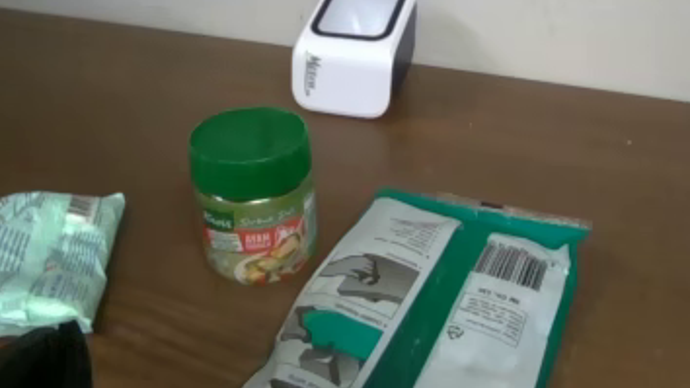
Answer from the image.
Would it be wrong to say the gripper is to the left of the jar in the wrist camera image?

yes

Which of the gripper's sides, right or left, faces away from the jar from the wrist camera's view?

right

